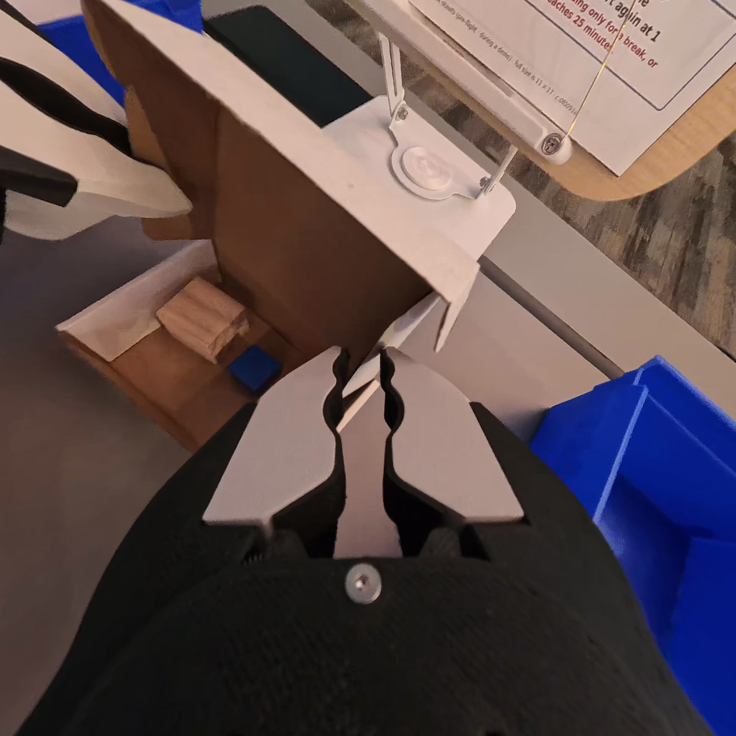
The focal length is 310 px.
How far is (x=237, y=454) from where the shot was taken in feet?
0.26

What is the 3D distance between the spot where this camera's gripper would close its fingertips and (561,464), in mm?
180

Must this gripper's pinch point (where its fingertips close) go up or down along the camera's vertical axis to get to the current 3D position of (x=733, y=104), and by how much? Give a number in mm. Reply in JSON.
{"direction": "up", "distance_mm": 144}

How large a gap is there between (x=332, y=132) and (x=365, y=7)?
0.15m

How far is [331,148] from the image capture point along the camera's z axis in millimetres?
125

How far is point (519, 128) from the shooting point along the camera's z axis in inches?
8.09

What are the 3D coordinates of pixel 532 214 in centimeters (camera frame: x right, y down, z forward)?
(21.7, -20.3, 40.7)

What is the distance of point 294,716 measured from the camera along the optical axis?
38mm

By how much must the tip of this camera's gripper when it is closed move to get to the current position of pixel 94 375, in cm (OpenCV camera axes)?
(-18.6, 1.2, 6.7)

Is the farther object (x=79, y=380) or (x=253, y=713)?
(x=79, y=380)

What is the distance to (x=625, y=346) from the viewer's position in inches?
14.56

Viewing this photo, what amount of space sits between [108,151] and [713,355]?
63.7cm

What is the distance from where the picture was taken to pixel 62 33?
177mm

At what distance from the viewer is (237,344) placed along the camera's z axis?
0.24 m

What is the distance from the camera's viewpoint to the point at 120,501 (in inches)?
7.61

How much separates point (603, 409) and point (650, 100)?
0.643ft

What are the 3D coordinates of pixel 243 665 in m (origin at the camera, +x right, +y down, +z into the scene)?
(-0.017, 0.040, 0.042)

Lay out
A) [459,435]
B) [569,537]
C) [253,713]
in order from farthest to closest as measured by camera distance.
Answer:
[459,435] > [569,537] > [253,713]

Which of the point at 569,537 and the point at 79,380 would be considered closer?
the point at 569,537

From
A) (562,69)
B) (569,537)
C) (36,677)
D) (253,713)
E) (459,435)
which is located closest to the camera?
(253,713)

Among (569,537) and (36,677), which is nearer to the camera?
(569,537)

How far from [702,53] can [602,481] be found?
244mm

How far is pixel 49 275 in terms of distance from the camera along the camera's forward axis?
225 millimetres

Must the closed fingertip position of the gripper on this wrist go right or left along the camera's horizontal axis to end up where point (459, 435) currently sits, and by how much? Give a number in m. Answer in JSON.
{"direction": "right", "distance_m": 0.026}

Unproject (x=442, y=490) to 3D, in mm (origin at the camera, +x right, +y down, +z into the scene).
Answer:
(17, 27, 69)

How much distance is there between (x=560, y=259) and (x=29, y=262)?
20.46 inches

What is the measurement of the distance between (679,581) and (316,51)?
70.0 cm
